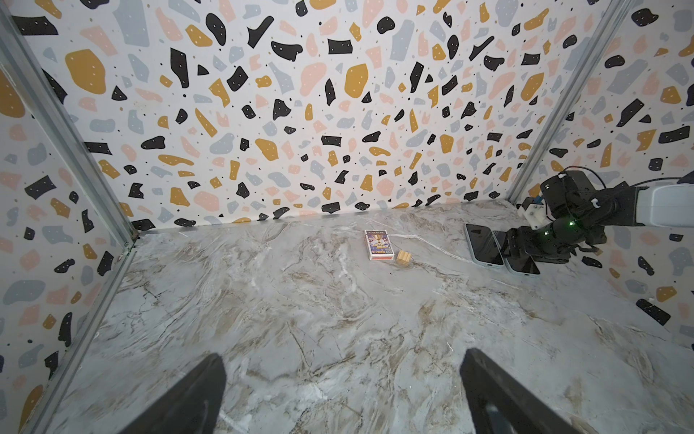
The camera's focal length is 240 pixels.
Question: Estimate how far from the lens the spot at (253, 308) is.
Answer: approximately 480 millimeters

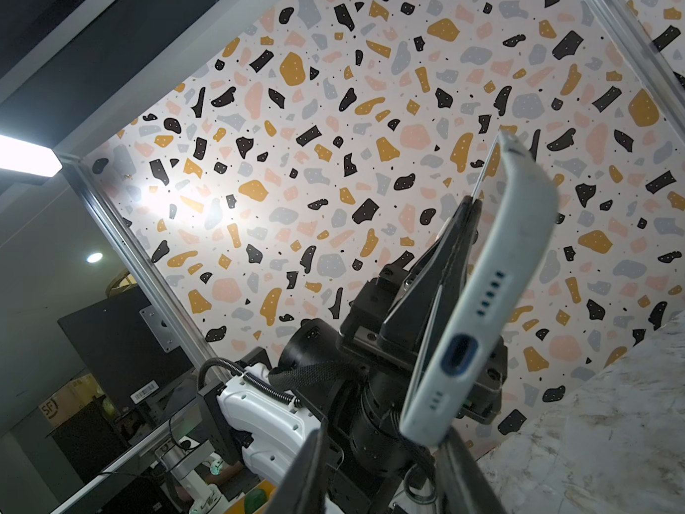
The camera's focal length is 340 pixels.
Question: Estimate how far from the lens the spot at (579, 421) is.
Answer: approximately 496 millimeters

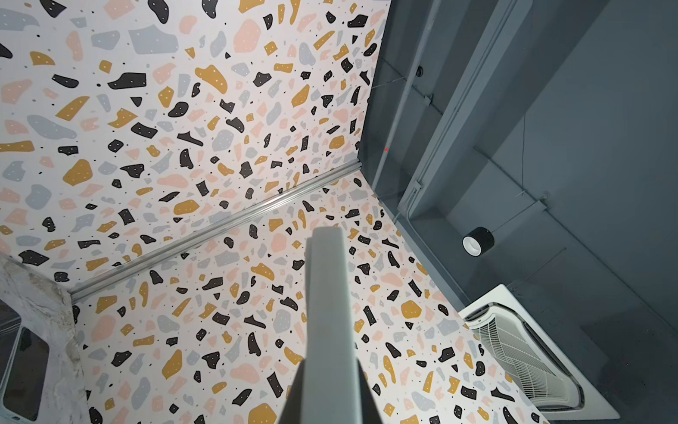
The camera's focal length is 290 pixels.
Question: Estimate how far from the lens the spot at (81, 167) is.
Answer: approximately 539 millimeters

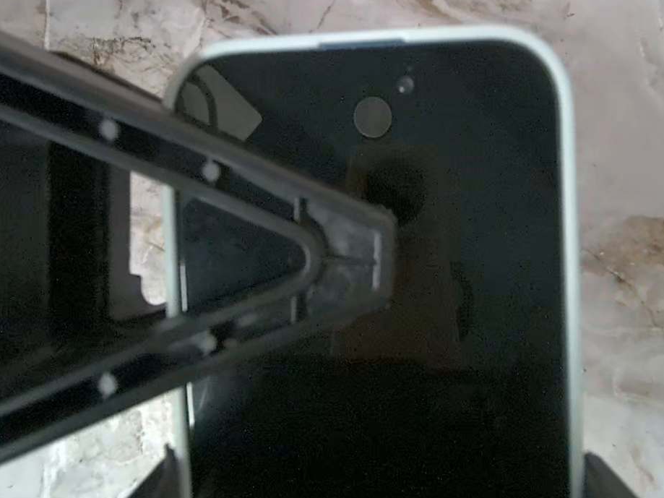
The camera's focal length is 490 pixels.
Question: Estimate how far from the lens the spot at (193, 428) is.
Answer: approximately 96 millimeters

